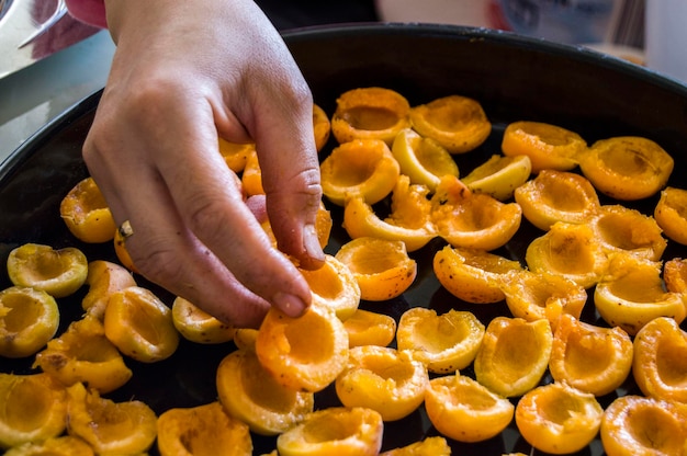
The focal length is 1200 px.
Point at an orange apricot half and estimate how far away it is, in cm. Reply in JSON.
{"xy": [465, 409], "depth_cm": 49.4}
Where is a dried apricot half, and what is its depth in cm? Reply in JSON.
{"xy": [259, 395], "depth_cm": 50.8}
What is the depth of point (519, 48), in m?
0.633
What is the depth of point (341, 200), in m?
0.593
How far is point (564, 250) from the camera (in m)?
0.576
